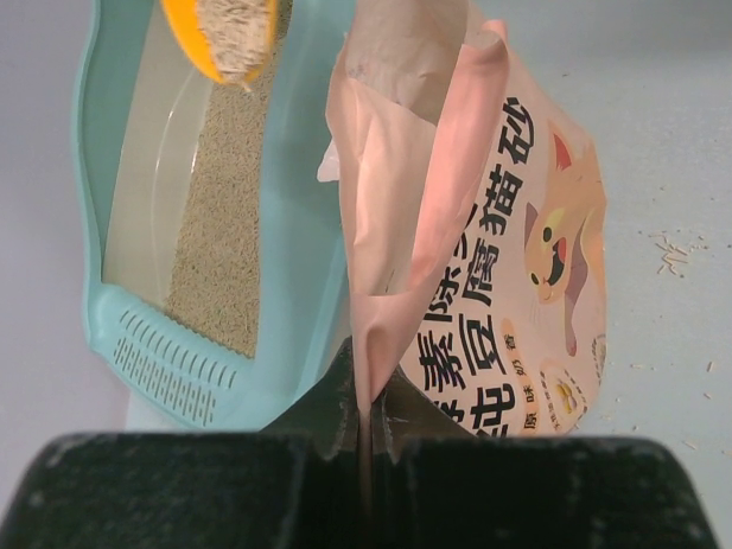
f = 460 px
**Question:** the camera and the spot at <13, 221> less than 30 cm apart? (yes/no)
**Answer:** no

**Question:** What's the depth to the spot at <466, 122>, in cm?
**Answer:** Close to 10.5 cm.

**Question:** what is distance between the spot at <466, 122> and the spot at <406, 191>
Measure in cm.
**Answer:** Around 2.1 cm, point to point.

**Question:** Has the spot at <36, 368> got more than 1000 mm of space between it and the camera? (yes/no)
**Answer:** no

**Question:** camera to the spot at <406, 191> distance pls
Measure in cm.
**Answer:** Maybe 10.4 cm.

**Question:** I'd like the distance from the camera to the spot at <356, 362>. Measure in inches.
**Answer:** The spot at <356, 362> sits about 3.7 in away.

